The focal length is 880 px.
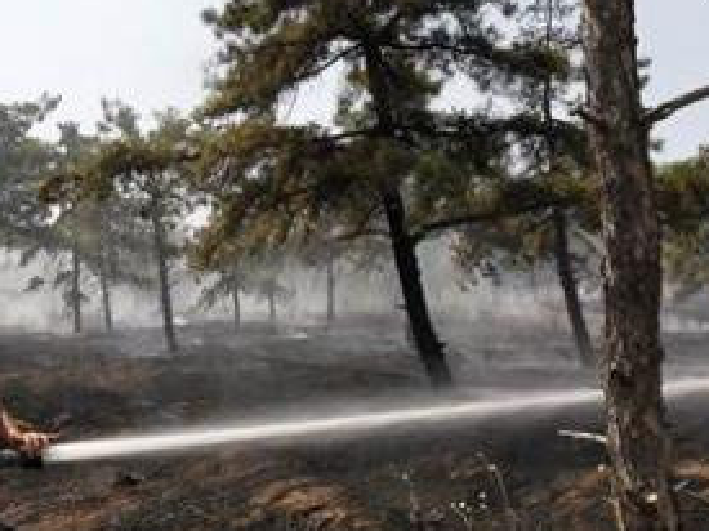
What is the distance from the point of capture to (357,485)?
7.62 m

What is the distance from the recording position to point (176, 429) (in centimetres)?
1262

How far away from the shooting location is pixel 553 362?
85.3ft

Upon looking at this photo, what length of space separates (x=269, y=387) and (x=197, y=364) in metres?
5.19

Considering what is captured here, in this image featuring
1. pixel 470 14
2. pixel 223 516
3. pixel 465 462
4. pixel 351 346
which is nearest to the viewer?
pixel 223 516

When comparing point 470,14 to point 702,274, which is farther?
point 702,274

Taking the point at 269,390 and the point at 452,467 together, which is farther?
the point at 269,390

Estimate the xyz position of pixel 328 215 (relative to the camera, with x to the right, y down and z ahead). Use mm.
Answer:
(-396, -710, 12920)

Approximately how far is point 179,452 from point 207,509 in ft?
10.3

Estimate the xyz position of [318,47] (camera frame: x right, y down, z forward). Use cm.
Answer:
(-51, -288, 1205)

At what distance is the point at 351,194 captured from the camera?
11.9 metres

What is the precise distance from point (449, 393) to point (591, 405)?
318cm

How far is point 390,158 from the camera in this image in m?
11.2

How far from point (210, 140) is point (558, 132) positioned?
473 centimetres

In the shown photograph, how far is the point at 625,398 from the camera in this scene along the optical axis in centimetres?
269

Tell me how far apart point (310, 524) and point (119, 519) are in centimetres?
170

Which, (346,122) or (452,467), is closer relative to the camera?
(452,467)

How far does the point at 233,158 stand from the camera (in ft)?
37.4

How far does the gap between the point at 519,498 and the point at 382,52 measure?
7.50 m

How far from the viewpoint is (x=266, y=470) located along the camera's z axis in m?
8.48

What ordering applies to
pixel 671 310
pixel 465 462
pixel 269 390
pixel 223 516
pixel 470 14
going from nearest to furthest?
pixel 223 516, pixel 465 462, pixel 470 14, pixel 269 390, pixel 671 310

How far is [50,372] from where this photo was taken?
18.8 metres

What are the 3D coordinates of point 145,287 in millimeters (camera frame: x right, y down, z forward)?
(-7757, 833, 32158)
